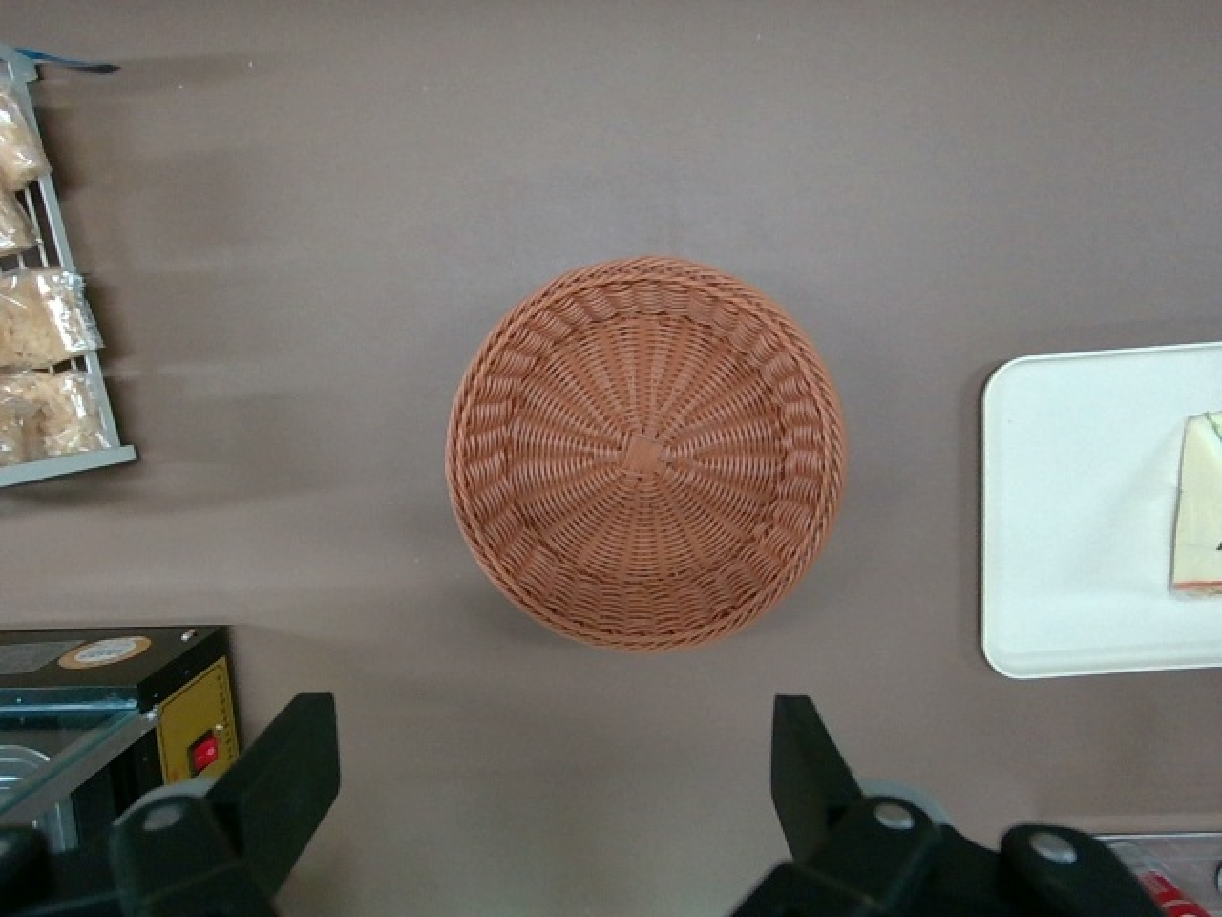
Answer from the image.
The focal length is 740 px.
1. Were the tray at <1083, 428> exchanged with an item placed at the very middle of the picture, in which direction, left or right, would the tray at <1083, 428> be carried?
left
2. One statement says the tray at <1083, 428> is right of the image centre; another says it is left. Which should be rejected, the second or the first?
the second
